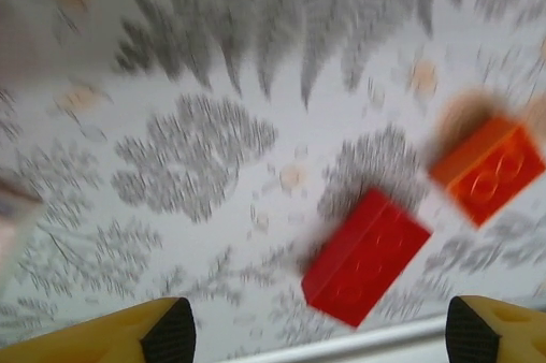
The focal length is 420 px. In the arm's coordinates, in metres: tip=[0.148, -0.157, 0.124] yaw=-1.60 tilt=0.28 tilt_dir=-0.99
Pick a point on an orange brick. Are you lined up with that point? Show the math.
Orange brick: at (489, 170)
Going straight down, the gripper lands at: (263, 170)
Error right in the picture ≈ 0.106 m
Error up in the picture ≈ -0.003 m
Picture right, in the arm's axes = (cos(yaw), sin(yaw)) = (cos(-1.60), sin(-1.60)) = (-0.029, -1.000)
Picture up, in the arm's axes = (-sin(yaw), cos(yaw)) = (1.000, -0.029)
Move = error right * picture right + error up * picture up = 0.106 * (-0.029, -1.000) + (-0.003) * (1.000, -0.029) = (-0.006, -0.106) m
New position = tip + move = (0.148, -0.157) + (-0.006, -0.106) = (0.142, -0.263) m
Length of the move = sqrt((-0.006)^2 + (-0.106)^2) = 0.106 m
Lined up (within 0.02 m)? 0.106 >= 0.02, so no
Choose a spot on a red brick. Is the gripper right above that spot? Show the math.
Red brick: at (364, 256)
Going straight down, the gripper lands at: (263, 170)
Error right in the picture ≈ 0.043 m
Error up in the picture ≈ -0.040 m
Picture right, in the arm's axes = (cos(yaw), sin(yaw)) = (cos(-1.60), sin(-1.60)) = (-0.029, -1.000)
Picture up, in the arm's axes = (-sin(yaw), cos(yaw)) = (1.000, -0.029)
Move = error right * picture right + error up * picture up = 0.043 * (-0.029, -1.000) + (-0.040) * (1.000, -0.029) = (-0.041, -0.042) m
New position = tip + move = (0.148, -0.157) + (-0.041, -0.042) = (0.107, -0.199) m
Length of the move = sqrt((-0.041)^2 + (-0.042)^2) = 0.059 m
Lined up (within 0.02 m)? 0.059 >= 0.02, so no
